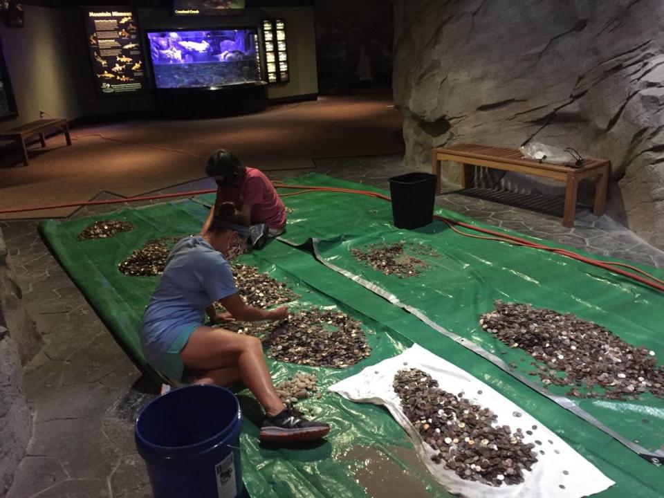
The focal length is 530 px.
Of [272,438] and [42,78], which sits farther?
[42,78]

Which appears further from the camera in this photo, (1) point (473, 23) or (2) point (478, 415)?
(1) point (473, 23)

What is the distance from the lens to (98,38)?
1279 centimetres

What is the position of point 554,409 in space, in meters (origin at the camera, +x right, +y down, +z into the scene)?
(1.00, 0.72, 2.40)

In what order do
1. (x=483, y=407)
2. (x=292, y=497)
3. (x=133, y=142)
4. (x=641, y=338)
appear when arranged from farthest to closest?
1. (x=133, y=142)
2. (x=641, y=338)
3. (x=483, y=407)
4. (x=292, y=497)

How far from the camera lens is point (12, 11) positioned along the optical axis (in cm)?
971

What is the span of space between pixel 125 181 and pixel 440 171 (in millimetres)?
4210

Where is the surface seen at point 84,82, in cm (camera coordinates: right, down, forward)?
(-605, -407, 1302)

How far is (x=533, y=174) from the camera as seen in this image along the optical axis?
5.08 m

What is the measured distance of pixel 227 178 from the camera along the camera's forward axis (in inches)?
158

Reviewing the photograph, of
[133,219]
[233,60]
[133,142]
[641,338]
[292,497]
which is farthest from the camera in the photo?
[233,60]

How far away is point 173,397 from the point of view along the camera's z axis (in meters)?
1.99

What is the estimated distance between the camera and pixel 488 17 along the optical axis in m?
6.02

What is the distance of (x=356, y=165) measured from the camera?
24.5 ft

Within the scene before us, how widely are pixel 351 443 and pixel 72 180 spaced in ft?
21.9

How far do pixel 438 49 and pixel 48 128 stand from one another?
7192 mm

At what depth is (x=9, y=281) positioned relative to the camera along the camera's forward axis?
10.0ft

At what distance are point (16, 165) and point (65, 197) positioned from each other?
2916 millimetres

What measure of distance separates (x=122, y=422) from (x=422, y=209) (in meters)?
3.02

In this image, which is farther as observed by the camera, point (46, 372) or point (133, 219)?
point (133, 219)

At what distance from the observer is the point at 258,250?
4.45 m

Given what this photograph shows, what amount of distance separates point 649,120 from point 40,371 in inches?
194

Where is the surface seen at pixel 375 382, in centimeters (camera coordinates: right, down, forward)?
(21, 66, 262)
